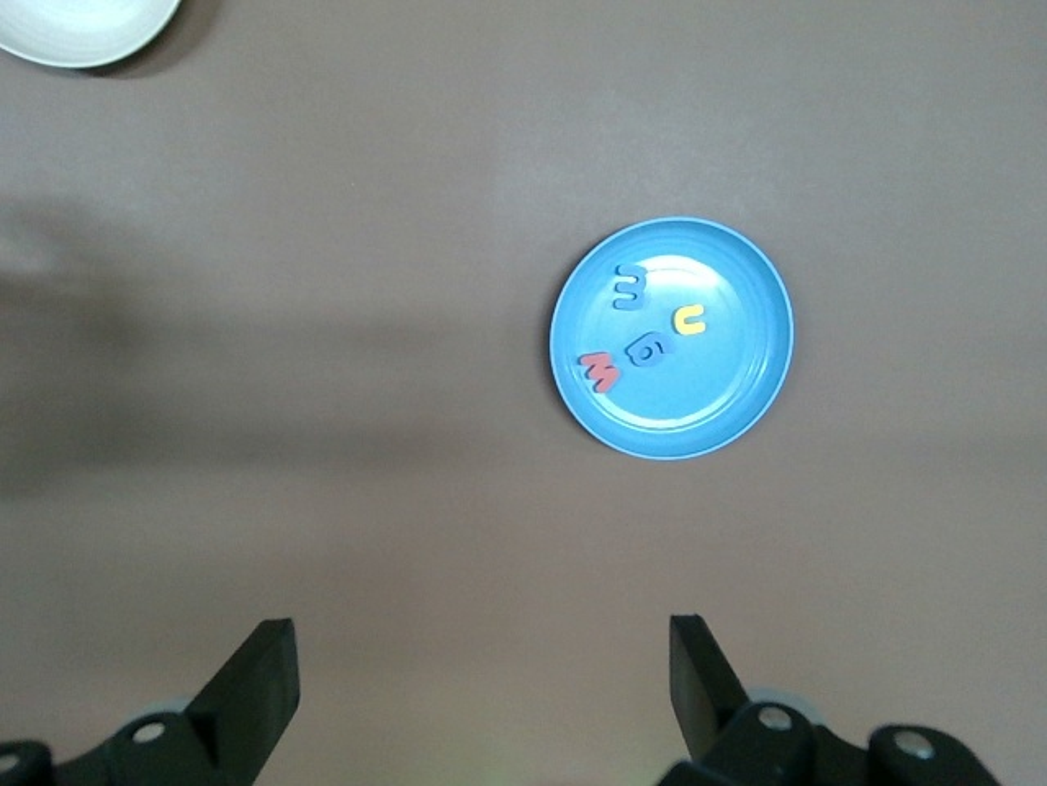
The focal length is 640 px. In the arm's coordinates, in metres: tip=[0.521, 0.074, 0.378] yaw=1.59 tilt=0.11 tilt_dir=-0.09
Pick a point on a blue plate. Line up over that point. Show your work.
Blue plate: at (671, 336)
Spot straight below the gripper: (514, 366)
Gap right in the picture ≈ 0.131 m
Gap up in the picture ≈ 0.023 m
Picture right, in the arm's axes = (cos(yaw), sin(yaw)) = (cos(1.59), sin(1.59)) = (-0.019, 1.000)
Picture up, in the arm's axes = (-sin(yaw), cos(yaw)) = (-1.000, -0.019)
Move = gap right × picture right + gap up × picture up = 0.131 × (-0.019, 1.000) + 0.023 × (-1.000, -0.019) = (-0.025, 0.131) m
Target = tip + move = (0.521, 0.074) + (-0.025, 0.131) = (0.496, 0.205) m
Distance to move = √((-0.025)² + 0.131²) = 0.133 m
Lined up to begin with (within 0.02 m)? 0.133 ≥ 0.02, so no
